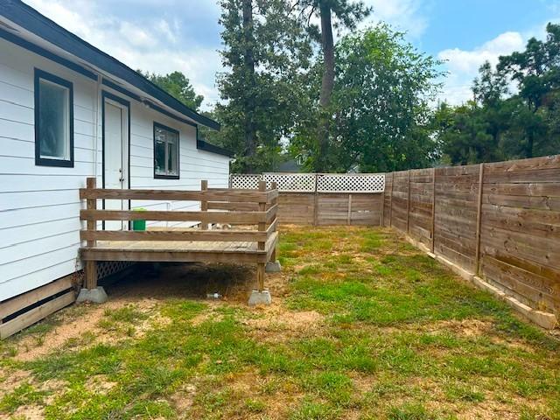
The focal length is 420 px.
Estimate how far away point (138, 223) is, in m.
6.41
